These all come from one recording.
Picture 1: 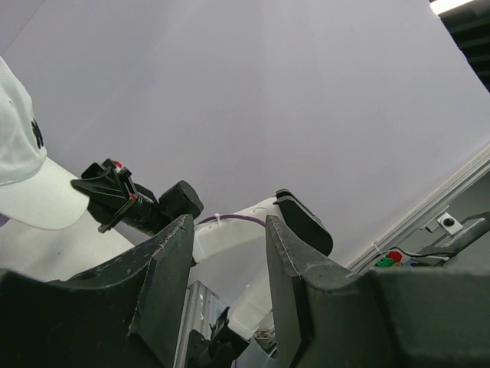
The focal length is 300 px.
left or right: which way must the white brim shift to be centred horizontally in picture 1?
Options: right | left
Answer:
right
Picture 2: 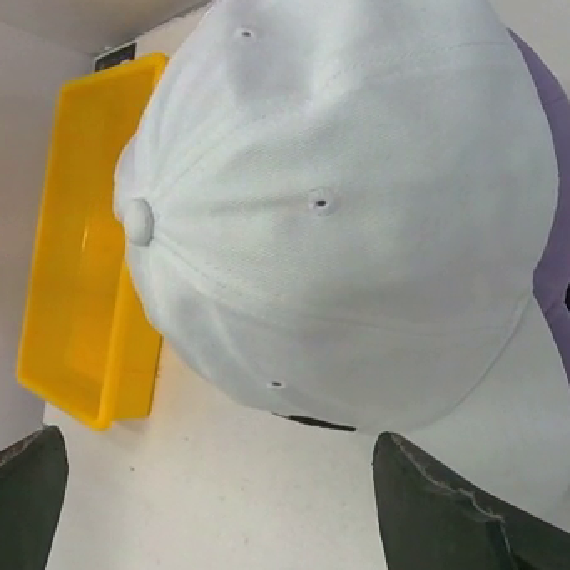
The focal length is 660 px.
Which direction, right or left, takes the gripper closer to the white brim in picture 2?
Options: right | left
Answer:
right
